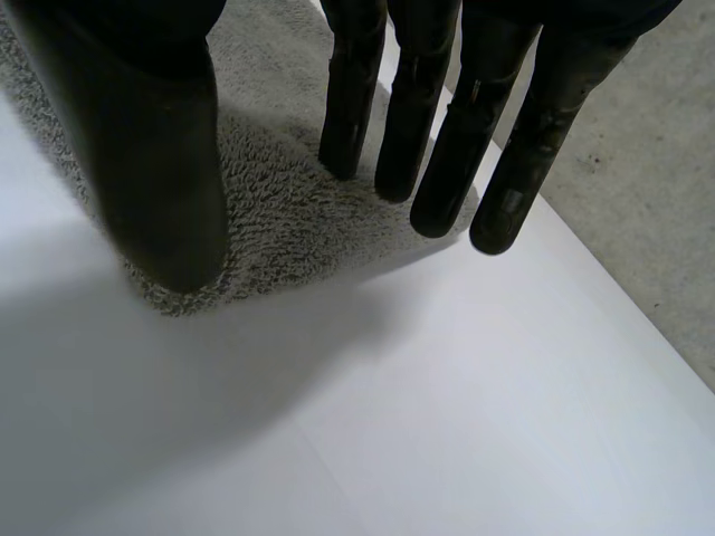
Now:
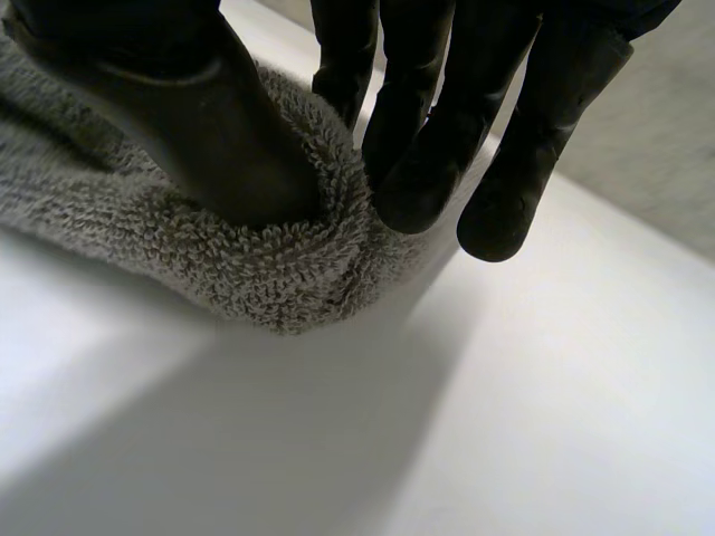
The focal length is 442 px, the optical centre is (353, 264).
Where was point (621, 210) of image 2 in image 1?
[631, 297]
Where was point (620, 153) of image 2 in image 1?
[649, 243]
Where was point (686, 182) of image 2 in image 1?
[702, 292]
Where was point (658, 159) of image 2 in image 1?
[683, 261]
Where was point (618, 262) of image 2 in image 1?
[613, 353]
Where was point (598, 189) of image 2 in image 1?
[615, 269]
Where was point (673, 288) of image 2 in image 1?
[656, 393]
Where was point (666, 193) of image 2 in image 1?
[679, 296]
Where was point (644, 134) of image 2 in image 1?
[678, 233]
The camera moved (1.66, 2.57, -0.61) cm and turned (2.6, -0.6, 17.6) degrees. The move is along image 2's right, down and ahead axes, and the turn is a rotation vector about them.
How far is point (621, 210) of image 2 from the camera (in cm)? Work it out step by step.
Same point in image 1: (631, 297)
Lens distortion: small
With the camera's turn undone = (631, 297) rotated by (-2.6, 0.6, -17.6) degrees = (637, 230)
Parallax in y = 230 - 210 = 20 px
Pixels from centre = 230 - 264 = -34 px
Depth = (focal length × move down - pixels from centre × move ahead) / parallax = (442 × 2.57 - (-34) × (-0.61)) / 20 = (1135.94 - 20.74) / 20 = 1115.2 / 20 = 55.8 cm
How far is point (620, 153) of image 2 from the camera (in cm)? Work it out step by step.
Same point in image 1: (649, 243)
Lens distortion: small
With the camera's turn undone = (649, 243) rotated by (-2.6, 0.6, -17.6) degrees = (637, 173)
Parallax in y = 173 - 153 = 20 px
Pixels from centre = 173 - 264 = -91 px
Depth = (focal length × move down - pixels from centre × move ahead) / parallax = (442 × 2.57 - (-91) × (-0.61)) / 20 = (1135.94 - 55.51) / 20 = 1080.43 / 20 = 54.0 cm
